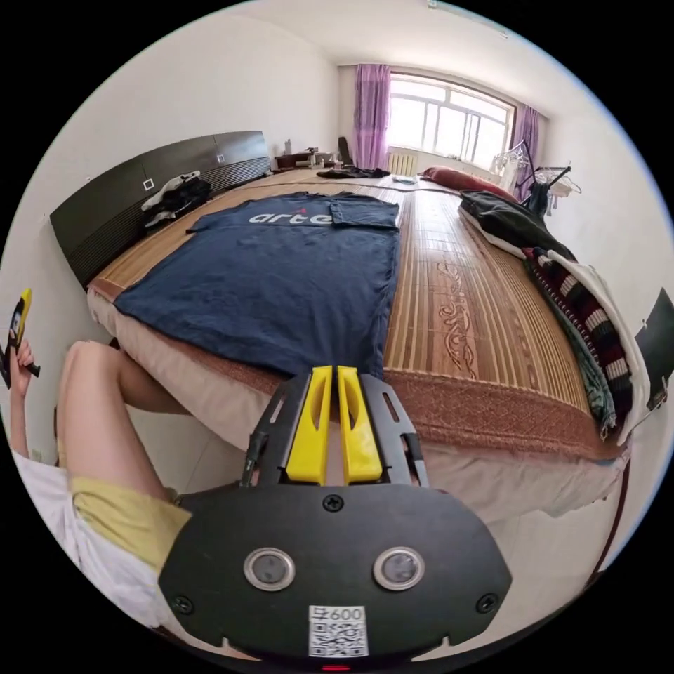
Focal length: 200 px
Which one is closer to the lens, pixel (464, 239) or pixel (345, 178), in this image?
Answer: pixel (464, 239)
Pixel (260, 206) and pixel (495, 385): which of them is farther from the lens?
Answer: pixel (260, 206)
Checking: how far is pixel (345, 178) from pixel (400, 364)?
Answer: approximately 145.4 cm
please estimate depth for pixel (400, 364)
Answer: approximately 22.9 cm
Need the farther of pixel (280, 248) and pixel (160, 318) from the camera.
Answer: pixel (280, 248)
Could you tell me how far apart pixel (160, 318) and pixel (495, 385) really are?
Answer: approximately 55.7 cm
